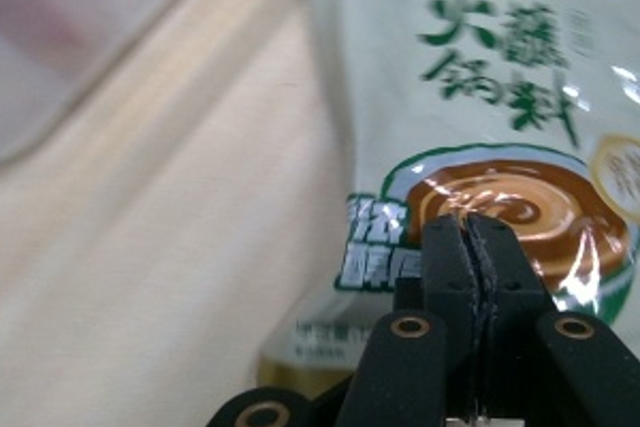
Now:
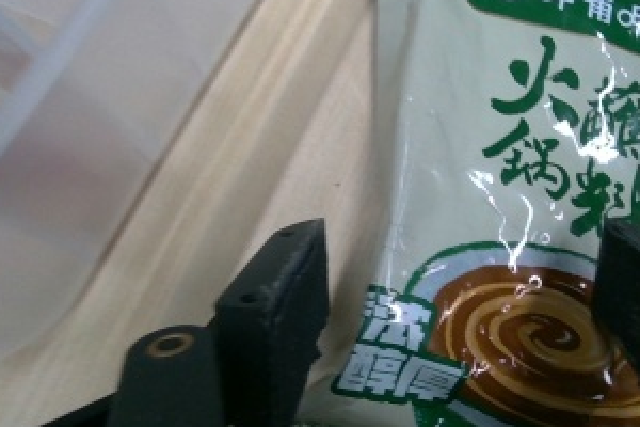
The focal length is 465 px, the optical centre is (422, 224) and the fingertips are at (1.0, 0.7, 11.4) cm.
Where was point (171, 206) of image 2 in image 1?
[140, 80]
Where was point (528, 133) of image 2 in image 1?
[456, 57]
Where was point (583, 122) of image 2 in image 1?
[503, 42]
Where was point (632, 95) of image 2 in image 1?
[542, 15]
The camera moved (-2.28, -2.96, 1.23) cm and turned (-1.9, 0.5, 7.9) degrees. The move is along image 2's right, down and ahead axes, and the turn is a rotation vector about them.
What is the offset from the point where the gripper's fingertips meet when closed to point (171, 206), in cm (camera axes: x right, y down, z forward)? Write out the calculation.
Match in image 1: (140, 80)
Lens distortion: small
Corrected for the turn = (140, 80) rotated by (1.9, -0.5, -7.9) degrees = (113, 103)
Parallax in y = 103 - 206 = -103 px
Pixels from centre = 103 - 224 = -121 px
Depth = (focal length * move down - pixels from centre * move ahead) / parallax = (465 * (-2.96) - (-121) * 1.23) / (-103) = (-1376.4 - (-148.83)) / (-103) = -1227.57 / (-103) = 11.9 cm
Right of the camera = (x - centre x) * depth / focal length = (171 - 422) * 11.9 / 465 = -6.4 cm
Down from the camera = (y - centre y) * depth / focal length = (206 - 224) * 11.9 / 465 = -0.5 cm
From the fingertips = (right, down, depth) - fingertips = (-6.4, -0.5, 11.9) - (1.0, 0.7, 11.4) = (-7.4, -1.2, 0.5) cm
Would closing now pinch that exact spot? no
